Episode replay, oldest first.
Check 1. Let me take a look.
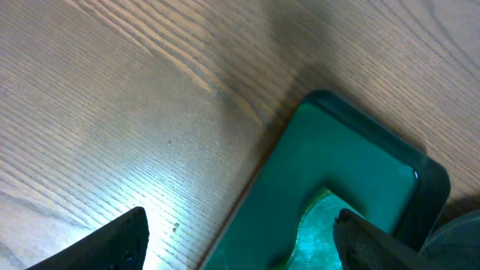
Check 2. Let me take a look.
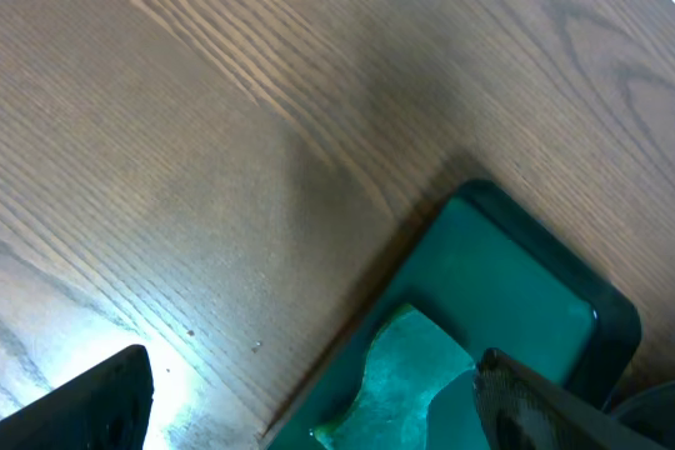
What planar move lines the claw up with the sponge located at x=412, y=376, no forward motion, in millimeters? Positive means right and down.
[+69, +146]
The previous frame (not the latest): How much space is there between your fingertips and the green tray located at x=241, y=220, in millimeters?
174
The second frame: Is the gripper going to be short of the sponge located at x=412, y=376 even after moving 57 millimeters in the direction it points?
Yes
